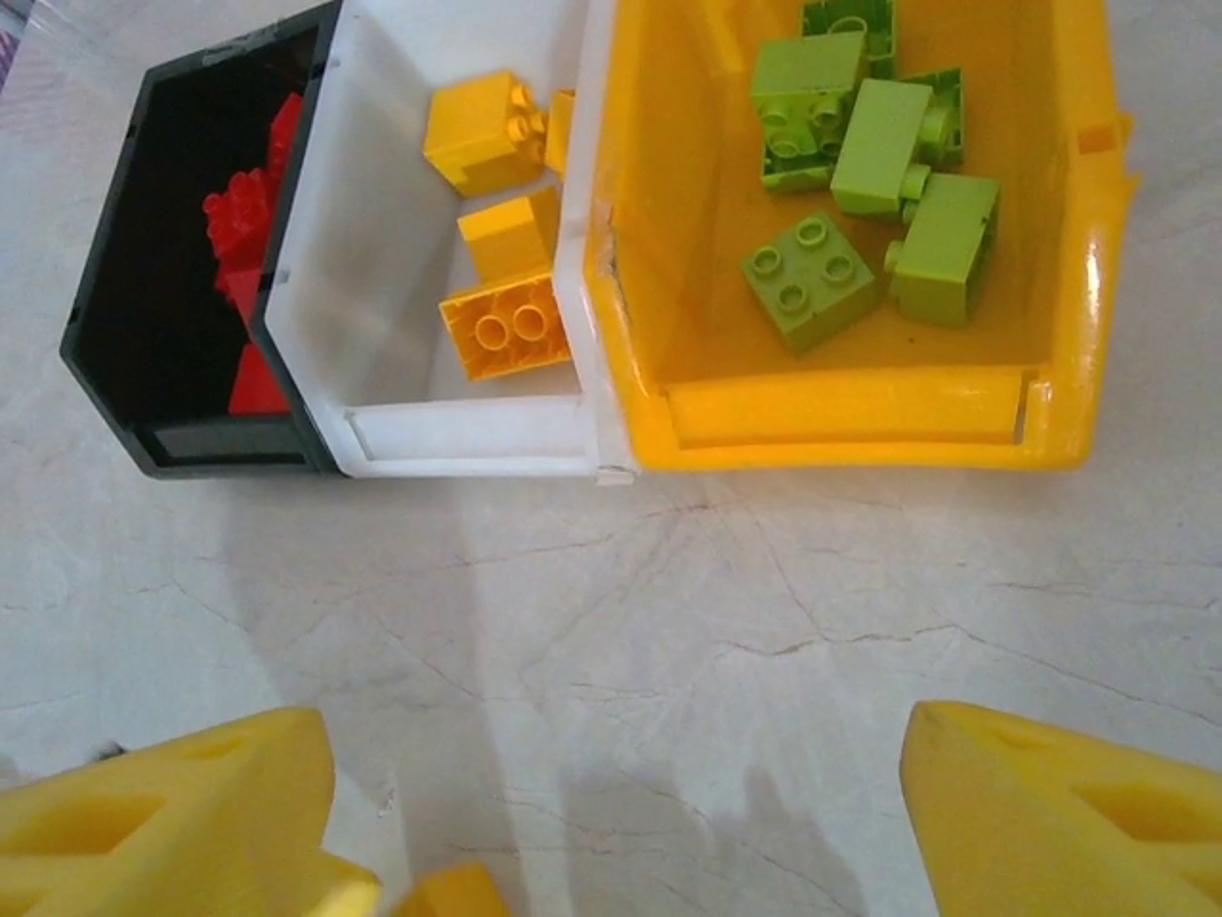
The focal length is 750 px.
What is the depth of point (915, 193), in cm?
21.0
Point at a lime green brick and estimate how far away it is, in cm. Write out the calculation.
Pixel: (808, 77)
Edge pixels: (805, 39), (815, 153)
Apparent size = √((815 − 805)² + (153 − 39)²) = 114 px
Real size ≈ 3.4 cm
Distance from the camera = focal length × real size / apparent size = 750 × 3.4 / 114 = 22.4 cm
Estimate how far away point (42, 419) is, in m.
0.44
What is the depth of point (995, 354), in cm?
22.2
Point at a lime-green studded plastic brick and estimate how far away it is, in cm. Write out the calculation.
Pixel: (812, 285)
Edge pixels: (783, 236), (842, 330)
Apparent size = √((842 − 783)² + (330 − 236)²) = 111 px
Real size ≈ 3.5 cm
Distance from the camera = focal length × real size / apparent size = 750 × 3.5 / 111 = 23.6 cm
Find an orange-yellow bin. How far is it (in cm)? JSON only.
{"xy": [999, 392], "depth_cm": 18.2}
